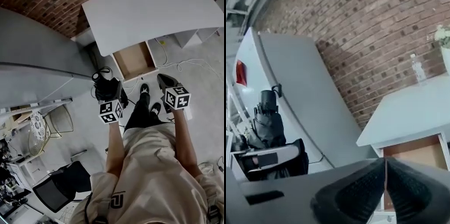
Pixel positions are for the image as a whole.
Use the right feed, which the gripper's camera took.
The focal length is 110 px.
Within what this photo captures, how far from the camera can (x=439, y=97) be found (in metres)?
0.362

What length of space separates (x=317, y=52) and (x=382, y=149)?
89.5 cm

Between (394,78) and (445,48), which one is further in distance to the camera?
(394,78)

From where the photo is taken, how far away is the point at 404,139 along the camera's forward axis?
14.09 inches

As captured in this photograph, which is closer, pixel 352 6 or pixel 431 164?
pixel 431 164

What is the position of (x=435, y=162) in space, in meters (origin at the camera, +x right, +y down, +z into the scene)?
(0.401, 0.244, 0.369)

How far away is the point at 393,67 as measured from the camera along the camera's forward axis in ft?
2.465

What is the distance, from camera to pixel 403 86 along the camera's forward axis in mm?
769

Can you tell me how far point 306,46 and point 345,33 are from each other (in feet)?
1.046

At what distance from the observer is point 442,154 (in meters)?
0.355

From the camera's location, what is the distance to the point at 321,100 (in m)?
0.841

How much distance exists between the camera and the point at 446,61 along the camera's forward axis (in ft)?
1.427

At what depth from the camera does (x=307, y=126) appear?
2.261 feet

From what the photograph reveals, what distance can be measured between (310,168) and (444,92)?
34.49 inches

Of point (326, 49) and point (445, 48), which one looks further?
point (326, 49)

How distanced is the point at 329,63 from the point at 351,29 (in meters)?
0.349

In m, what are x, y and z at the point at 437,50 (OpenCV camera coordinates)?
(0.647, -0.441, 0.517)
